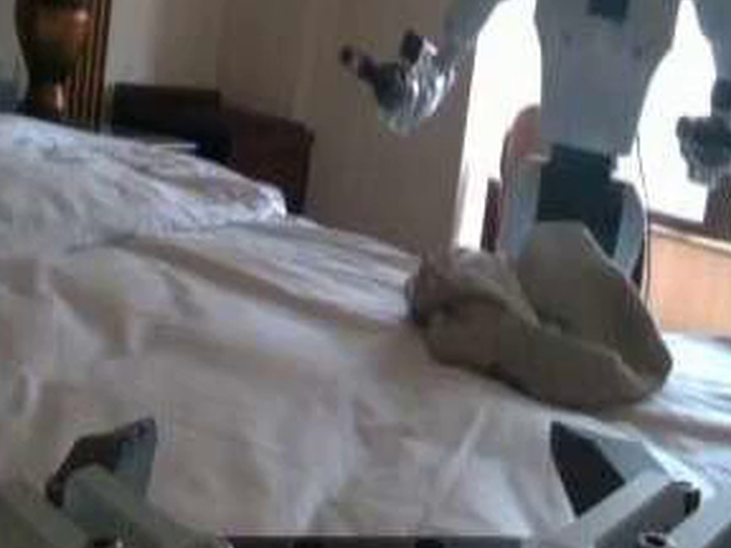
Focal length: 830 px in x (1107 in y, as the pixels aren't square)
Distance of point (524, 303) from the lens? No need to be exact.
About 112 cm from the camera.
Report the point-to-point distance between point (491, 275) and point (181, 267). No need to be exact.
Estimated: 44 cm.
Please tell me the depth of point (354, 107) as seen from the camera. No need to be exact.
The depth is 352 cm.
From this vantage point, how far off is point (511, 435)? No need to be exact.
The camera is 83 cm from point (511, 435).
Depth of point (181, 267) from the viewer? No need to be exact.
116 cm.
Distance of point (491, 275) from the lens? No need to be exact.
Roughly 119 cm.
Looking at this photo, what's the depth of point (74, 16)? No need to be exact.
Depth: 225 cm.
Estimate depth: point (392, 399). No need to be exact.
Around 87 cm.
